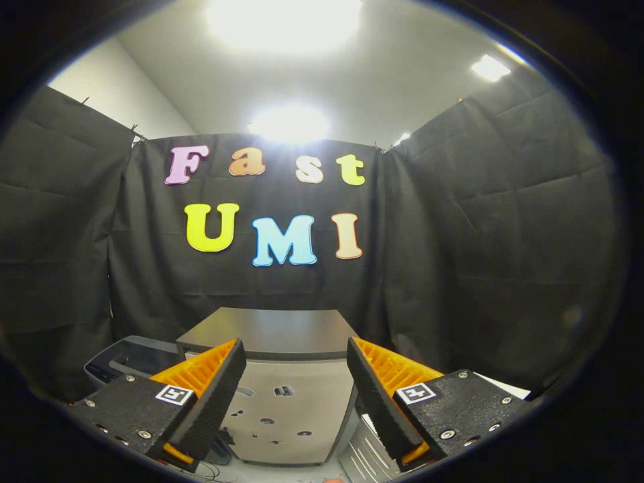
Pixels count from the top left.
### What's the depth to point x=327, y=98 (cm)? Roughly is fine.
208 centimetres

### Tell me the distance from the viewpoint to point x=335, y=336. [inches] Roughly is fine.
17 inches

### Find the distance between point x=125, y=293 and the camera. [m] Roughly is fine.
0.79 metres

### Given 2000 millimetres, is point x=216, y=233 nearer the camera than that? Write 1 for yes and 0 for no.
1

